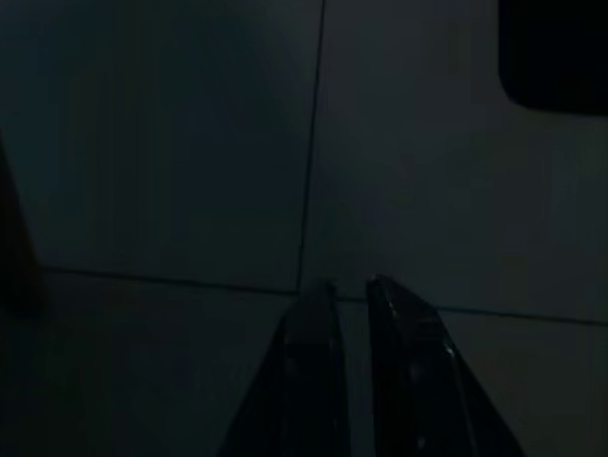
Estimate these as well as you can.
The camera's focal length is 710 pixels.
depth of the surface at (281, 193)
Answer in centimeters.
75

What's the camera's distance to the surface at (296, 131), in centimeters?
77

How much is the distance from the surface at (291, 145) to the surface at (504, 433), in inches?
28

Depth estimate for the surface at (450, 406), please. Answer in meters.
0.08

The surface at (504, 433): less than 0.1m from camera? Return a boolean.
True

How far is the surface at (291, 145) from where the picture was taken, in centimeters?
76

